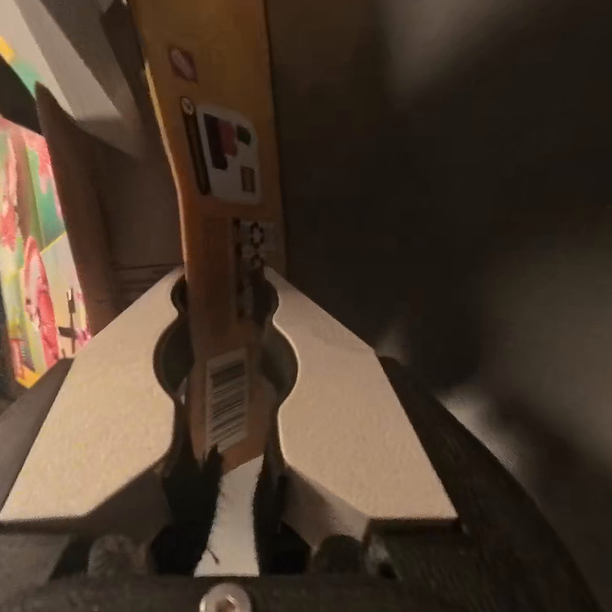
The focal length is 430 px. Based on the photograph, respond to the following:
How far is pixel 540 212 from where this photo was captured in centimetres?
11.0

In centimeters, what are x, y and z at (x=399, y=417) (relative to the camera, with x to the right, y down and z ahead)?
(1.6, 2.1, 8.5)

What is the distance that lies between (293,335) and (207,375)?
0.04 meters

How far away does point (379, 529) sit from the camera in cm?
6.5

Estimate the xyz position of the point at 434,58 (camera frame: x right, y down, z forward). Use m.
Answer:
(0.032, -0.065, 0.123)

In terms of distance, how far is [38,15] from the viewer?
9.0 cm

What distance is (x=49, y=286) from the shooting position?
0.679 ft

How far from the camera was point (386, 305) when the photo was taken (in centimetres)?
14.1

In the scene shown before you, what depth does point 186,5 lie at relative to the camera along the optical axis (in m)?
0.13

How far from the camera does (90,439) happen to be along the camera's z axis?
0.228ft

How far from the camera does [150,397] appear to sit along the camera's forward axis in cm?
8.0

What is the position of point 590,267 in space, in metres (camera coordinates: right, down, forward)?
(0.059, -0.008, 0.105)

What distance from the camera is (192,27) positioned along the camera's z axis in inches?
5.10
